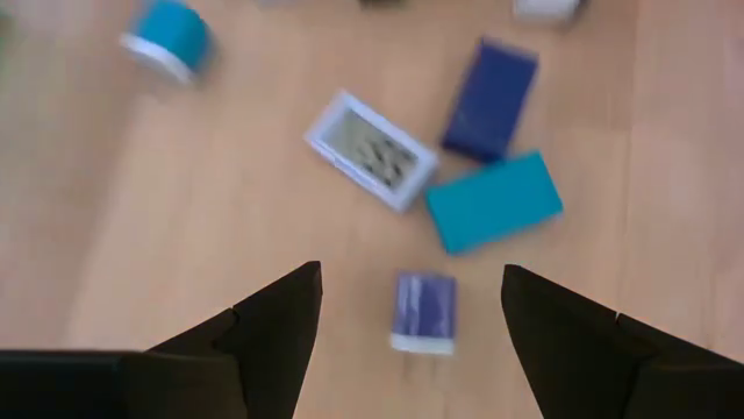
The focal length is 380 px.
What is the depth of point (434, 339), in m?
0.172
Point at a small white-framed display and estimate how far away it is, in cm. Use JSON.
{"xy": [372, 148], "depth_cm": 21.0}
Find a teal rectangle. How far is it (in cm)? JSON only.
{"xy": [494, 200], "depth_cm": 18.7}
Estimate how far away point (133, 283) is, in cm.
20.0
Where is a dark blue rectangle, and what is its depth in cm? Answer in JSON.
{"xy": [491, 99], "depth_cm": 19.8}
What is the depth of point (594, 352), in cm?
6.7
